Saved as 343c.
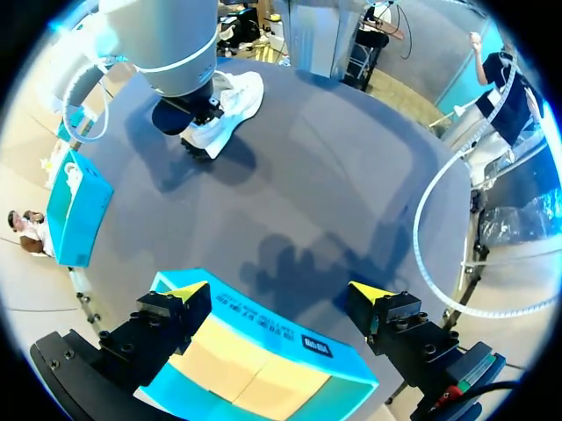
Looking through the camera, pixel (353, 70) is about 140.1 cm away.
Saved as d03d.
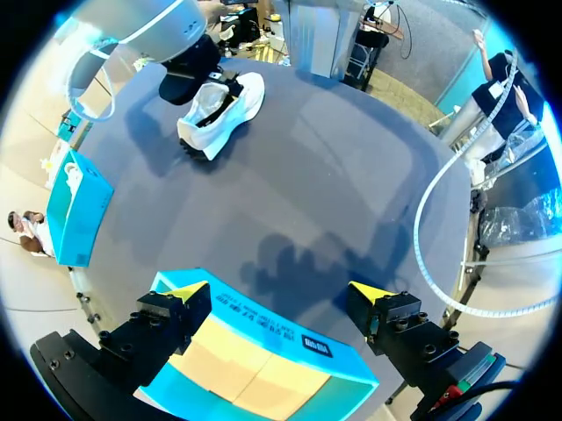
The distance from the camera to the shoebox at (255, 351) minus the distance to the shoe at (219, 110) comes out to -7.1 cm.
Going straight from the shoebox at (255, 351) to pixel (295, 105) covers 59.1 cm.
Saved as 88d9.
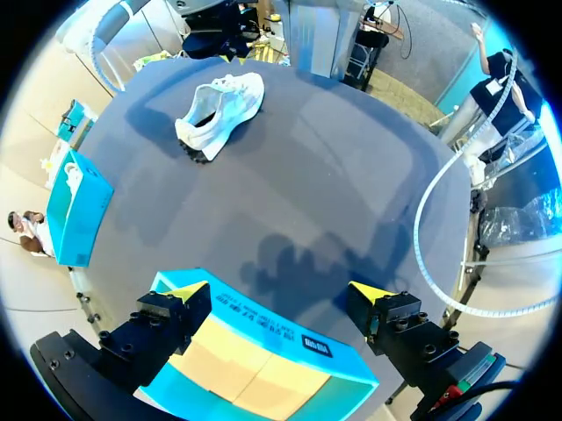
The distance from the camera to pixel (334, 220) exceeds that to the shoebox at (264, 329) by 12.7 cm.
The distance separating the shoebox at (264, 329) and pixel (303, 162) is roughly 33.0 cm.
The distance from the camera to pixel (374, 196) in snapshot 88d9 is 36.8 cm.
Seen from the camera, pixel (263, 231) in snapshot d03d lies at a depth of 36.2 cm.
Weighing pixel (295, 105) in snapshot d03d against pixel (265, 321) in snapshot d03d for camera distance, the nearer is pixel (265, 321) in snapshot d03d.
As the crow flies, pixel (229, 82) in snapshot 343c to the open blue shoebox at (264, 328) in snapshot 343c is 46.9 cm.
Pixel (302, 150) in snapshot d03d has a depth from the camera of 39.9 cm.
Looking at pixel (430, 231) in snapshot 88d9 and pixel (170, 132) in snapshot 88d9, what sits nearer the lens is pixel (430, 231) in snapshot 88d9.
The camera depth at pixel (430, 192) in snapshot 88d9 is 36.4 cm.
